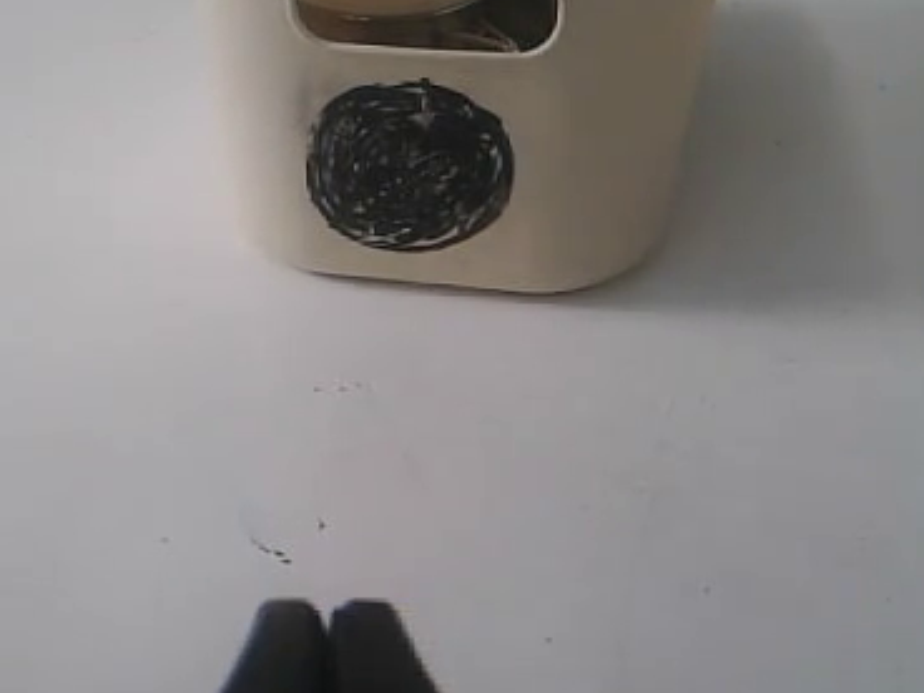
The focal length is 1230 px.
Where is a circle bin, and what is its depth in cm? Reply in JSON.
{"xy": [505, 171], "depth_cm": 38.5}
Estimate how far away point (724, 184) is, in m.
0.47
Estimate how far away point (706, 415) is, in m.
0.37
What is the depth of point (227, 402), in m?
0.39
